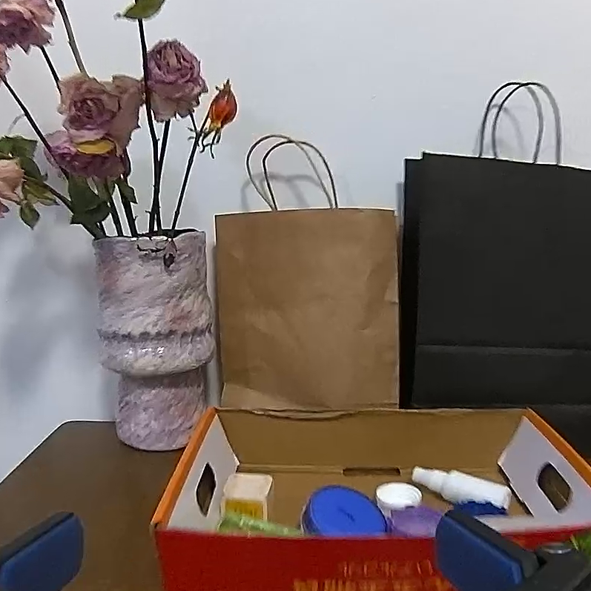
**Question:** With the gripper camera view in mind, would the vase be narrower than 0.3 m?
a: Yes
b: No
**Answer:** a

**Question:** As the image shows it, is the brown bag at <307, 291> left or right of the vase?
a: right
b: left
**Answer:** a

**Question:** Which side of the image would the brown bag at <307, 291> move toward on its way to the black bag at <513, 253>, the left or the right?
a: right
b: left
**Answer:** a

